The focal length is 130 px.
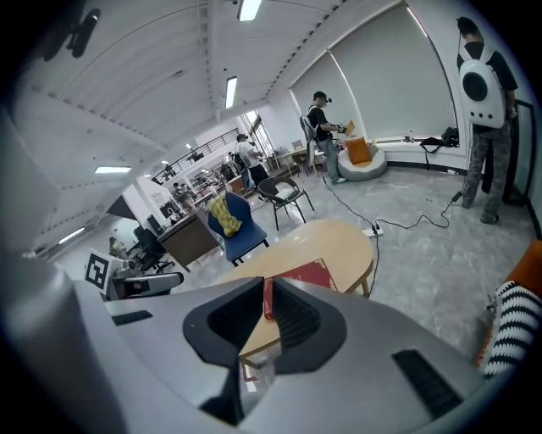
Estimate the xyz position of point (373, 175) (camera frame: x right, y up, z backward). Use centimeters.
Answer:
(167.0, 65.4, -167.4)

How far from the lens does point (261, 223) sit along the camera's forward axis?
87.62 inches

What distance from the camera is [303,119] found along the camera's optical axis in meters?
1.740

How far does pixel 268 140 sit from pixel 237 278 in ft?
17.327

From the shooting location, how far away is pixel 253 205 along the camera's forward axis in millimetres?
3243

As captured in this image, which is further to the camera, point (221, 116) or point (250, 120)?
point (250, 120)

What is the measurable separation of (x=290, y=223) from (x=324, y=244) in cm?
119.0

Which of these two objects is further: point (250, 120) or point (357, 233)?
point (250, 120)

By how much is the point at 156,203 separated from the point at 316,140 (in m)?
5.398

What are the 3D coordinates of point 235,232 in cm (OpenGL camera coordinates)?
(-34.8, -17.3, -126.3)

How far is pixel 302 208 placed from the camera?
1.982m

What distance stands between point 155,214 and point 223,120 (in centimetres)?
390.4

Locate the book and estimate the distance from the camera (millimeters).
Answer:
[315,274], 454 millimeters

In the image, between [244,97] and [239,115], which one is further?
[239,115]

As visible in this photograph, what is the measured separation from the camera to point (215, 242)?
1.884 m

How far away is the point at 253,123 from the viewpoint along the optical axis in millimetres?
4409

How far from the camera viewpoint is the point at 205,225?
5.824ft

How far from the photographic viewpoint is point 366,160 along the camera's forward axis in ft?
6.047
